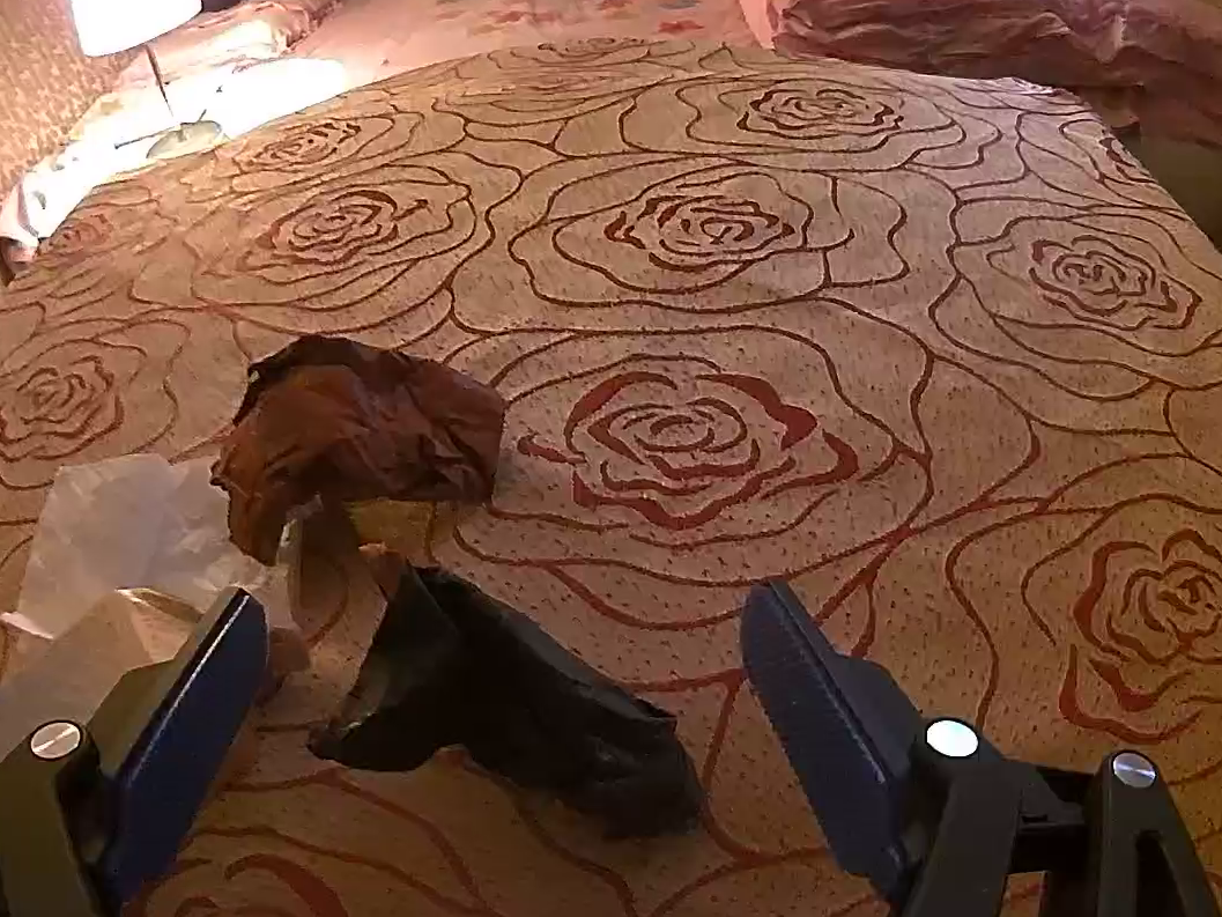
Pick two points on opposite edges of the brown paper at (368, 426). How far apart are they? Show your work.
Real size ≈ 7.3 cm
Edge pixels: (213, 470), (493, 391)
Size in pixels = sqrt((493 - 213)^2 + (470 - 391)^2) = 291 px
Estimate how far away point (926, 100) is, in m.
0.286
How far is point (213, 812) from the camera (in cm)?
13.1
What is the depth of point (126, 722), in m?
0.076
